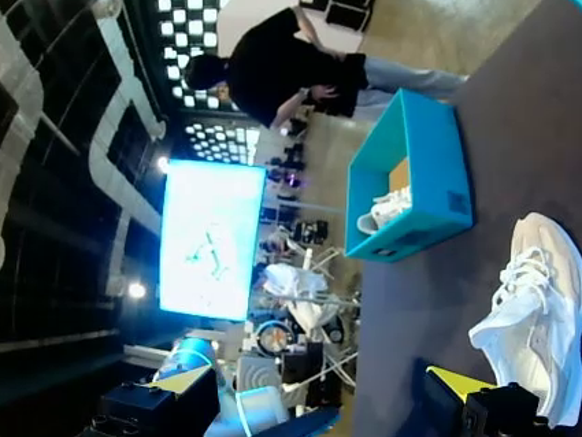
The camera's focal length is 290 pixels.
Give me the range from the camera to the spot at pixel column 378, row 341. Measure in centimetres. 76.7 cm.
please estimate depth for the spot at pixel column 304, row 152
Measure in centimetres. That's 717.2 cm.
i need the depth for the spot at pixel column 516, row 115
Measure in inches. Roughly 14.2 in.
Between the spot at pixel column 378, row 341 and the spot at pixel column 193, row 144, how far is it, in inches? Somewhere around 284.6 in.
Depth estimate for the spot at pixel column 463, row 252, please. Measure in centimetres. Depth: 47.6 cm.
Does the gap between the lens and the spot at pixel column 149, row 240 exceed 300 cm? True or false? true
